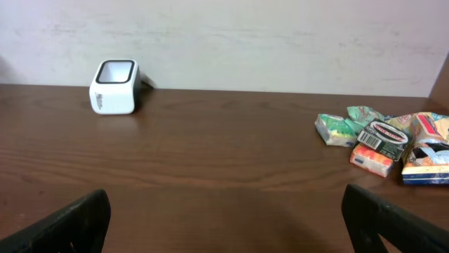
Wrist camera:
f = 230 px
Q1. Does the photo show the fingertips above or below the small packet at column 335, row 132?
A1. Below.

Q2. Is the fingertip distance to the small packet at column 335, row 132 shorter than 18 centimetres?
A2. Nope.

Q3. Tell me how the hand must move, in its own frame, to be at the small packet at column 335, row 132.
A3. 20.1 centimetres to the right; 10.9 centimetres down; 29.4 centimetres forward.

